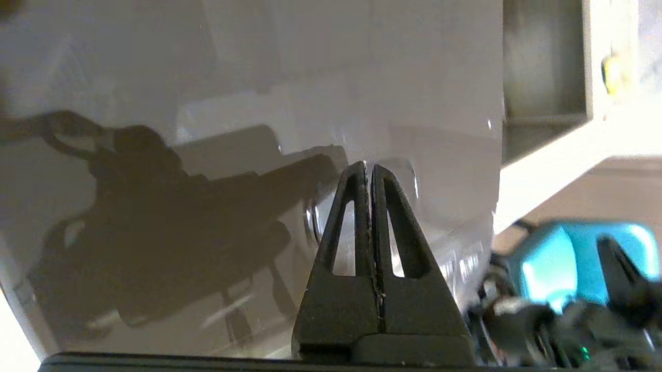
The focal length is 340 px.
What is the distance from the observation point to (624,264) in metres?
0.365

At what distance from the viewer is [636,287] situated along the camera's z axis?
35.5 cm

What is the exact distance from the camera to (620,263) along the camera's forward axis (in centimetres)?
36.8
